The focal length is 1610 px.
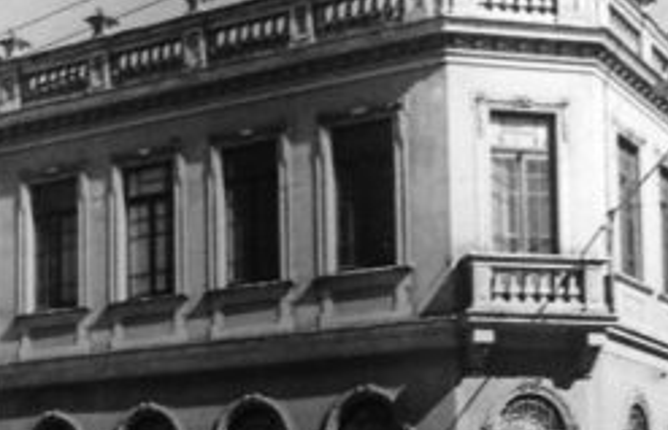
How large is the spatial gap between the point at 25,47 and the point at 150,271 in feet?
14.7

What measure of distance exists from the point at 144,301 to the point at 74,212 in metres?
2.13

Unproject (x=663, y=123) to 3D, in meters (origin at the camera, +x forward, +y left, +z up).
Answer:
(24.31, -4.94, 1.37)

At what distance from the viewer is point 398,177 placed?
21245 mm

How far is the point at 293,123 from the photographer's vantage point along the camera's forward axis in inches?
874

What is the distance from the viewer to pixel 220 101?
22.9 meters

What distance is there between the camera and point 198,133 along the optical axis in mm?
23079

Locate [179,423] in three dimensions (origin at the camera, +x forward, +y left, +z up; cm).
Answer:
(2283, 219, -296)

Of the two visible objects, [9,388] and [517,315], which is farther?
[9,388]

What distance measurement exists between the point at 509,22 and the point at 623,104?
2533 mm

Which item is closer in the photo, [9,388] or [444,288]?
[444,288]

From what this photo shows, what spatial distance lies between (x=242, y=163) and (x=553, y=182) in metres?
4.43

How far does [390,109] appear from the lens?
70.2ft

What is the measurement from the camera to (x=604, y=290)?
2094 cm

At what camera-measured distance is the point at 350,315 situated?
21436 mm

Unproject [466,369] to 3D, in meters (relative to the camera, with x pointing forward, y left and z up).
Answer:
(20.61, -1.69, -1.97)

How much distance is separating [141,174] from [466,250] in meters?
5.50

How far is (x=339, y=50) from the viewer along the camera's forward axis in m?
21.6

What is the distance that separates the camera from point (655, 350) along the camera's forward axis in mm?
23107

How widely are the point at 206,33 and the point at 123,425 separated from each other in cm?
581
